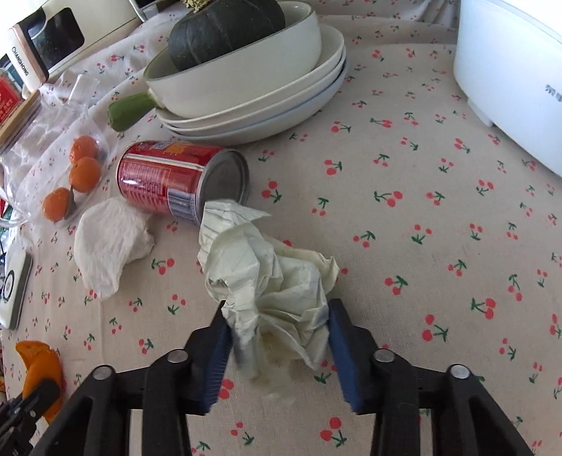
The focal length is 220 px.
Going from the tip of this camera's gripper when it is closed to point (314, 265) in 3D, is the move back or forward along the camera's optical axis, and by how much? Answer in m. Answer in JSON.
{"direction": "back", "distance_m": 0.025}

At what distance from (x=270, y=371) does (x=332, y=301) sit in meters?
0.043

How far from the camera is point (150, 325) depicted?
130 mm

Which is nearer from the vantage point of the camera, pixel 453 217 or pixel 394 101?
pixel 453 217

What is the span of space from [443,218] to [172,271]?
17.2cm

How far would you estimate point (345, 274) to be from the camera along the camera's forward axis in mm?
119

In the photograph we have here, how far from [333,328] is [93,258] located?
164mm

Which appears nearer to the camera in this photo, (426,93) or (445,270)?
(445,270)

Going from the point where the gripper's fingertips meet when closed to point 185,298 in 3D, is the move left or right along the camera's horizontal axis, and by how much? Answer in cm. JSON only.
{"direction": "left", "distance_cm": 5.7}

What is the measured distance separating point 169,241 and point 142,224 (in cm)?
2.6

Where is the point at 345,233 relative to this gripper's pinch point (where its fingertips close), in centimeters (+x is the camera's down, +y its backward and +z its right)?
(-3.7, 0.0, 3.5)

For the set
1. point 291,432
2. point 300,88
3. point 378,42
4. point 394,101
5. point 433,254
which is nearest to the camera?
point 291,432

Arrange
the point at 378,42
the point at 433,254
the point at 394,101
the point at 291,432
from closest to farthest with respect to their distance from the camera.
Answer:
the point at 291,432 → the point at 433,254 → the point at 394,101 → the point at 378,42

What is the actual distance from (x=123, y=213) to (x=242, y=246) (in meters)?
0.120

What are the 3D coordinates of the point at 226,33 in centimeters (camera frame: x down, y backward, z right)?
(-15.0, -13.0, -4.0)

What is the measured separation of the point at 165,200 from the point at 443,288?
0.531ft

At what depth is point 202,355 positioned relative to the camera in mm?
73

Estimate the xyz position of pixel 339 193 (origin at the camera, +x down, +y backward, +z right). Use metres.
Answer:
(-0.025, -0.142, 0.036)

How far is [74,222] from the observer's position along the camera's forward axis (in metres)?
0.196

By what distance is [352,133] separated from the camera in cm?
16.5

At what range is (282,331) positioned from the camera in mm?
91

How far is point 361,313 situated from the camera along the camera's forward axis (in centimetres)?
10.8

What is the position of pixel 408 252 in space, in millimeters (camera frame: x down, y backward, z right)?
(10, -117, 69)

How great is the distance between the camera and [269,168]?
163 millimetres

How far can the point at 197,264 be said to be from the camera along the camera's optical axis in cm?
14.3

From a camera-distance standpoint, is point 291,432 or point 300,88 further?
point 300,88

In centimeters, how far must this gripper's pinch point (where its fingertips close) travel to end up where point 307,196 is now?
6.3
